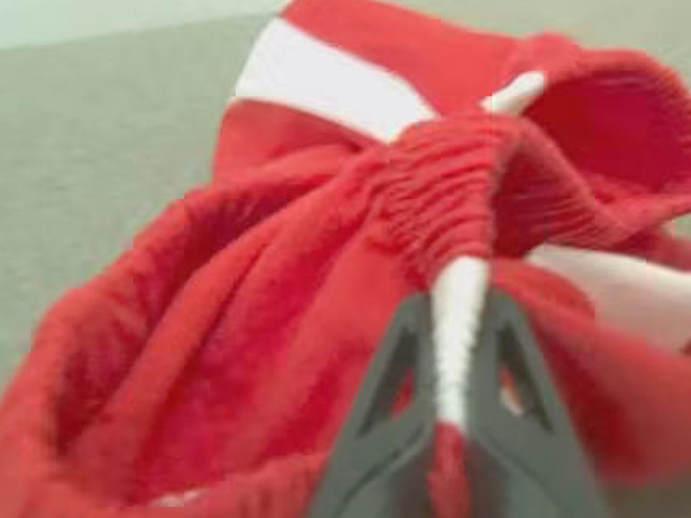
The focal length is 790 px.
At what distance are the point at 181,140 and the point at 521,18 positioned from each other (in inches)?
7.42

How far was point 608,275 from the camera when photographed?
0.14 metres

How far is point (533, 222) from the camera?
0.15 meters

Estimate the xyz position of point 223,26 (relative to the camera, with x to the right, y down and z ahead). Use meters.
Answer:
(-0.056, -0.109, 0.377)

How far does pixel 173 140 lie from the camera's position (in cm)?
28.5

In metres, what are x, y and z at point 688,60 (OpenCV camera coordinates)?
(0.155, -0.090, 0.337)

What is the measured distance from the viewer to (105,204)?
25.4cm

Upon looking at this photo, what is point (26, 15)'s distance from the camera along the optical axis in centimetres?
51.5

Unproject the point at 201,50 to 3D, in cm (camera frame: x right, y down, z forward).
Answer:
(-6.2, -9.1, 35.1)

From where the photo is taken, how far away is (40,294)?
22.3cm

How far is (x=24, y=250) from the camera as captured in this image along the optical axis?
9.33 inches

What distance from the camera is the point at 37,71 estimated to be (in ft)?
1.10

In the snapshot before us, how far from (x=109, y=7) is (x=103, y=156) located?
0.29 meters

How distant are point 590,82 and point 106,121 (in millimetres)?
188

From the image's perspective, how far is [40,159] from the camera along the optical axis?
10.90 inches
